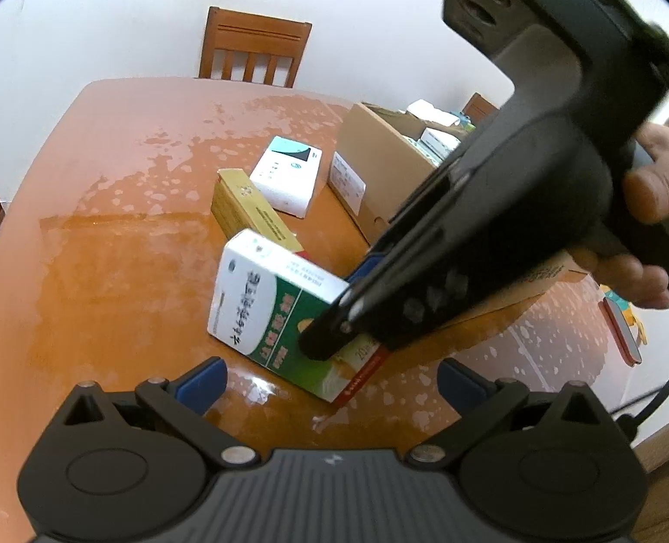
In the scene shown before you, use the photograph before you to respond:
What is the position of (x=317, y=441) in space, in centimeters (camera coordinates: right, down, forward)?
(-1.0, 9.9, 17.0)

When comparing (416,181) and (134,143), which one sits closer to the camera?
(416,181)

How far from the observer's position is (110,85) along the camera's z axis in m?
0.401

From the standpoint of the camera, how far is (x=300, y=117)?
50.3cm

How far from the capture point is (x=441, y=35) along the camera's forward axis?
1.124m

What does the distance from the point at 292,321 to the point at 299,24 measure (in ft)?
3.886

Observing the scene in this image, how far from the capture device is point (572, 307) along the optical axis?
41.7cm

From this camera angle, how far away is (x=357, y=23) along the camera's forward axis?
994 millimetres

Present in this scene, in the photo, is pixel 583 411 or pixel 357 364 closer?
pixel 583 411

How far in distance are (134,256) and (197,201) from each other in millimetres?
86

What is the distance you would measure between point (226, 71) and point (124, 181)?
911mm

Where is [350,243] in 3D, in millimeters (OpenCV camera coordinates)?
(15, -26, 308)

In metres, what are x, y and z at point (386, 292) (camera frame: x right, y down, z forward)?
(0.013, 0.005, 0.081)

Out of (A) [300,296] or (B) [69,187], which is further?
(B) [69,187]

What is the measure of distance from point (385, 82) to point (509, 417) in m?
1.495

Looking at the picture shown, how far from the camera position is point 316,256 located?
277 mm

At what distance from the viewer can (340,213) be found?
337 mm

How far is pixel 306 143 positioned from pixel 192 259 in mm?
280

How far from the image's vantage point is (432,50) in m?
1.183

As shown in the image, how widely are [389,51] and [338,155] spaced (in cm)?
117.7

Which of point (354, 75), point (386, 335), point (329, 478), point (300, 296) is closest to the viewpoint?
point (329, 478)

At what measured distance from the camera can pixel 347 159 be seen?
0.317 metres

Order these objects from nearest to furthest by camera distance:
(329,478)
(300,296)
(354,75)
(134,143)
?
(329,478) < (300,296) < (134,143) < (354,75)
